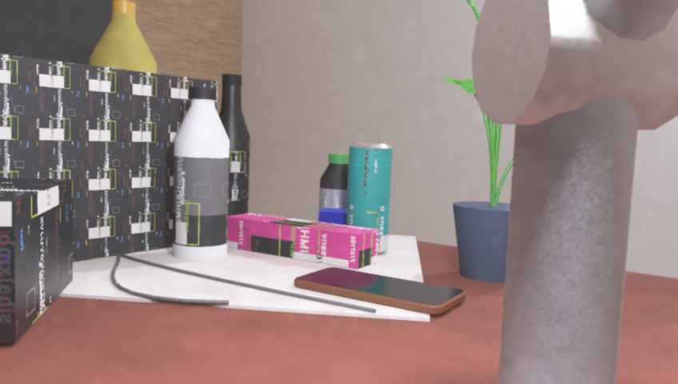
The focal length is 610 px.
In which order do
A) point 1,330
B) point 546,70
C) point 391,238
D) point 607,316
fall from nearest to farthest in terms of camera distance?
point 546,70
point 607,316
point 1,330
point 391,238

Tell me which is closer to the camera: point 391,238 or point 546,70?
point 546,70

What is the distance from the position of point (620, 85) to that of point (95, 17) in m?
1.171

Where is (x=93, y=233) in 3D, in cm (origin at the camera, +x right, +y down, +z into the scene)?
(-26.2, 4.4, 65.1)

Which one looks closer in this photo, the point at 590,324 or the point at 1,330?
the point at 590,324

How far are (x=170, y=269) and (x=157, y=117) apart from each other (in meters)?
0.190

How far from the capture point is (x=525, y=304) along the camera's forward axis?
0.762 ft

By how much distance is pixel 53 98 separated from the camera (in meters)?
0.602

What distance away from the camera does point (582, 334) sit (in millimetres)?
224

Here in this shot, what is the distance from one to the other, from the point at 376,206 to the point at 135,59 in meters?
0.378

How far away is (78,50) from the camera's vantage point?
1.164 m

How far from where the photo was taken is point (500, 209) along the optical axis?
24.72 inches

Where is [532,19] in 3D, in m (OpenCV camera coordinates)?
(0.067, -0.060, 0.211)

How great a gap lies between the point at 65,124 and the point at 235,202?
1.132 ft

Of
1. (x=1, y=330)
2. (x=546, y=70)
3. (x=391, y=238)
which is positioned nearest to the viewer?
(x=546, y=70)

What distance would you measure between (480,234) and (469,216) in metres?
0.022

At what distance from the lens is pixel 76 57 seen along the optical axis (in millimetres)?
1161

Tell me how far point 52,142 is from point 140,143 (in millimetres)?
102

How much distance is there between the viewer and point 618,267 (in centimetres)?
22.6

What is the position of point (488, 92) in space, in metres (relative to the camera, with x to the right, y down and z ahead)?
(0.059, -0.039, 0.241)

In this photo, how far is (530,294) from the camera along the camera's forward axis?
0.756ft

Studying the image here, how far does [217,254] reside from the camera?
679 mm
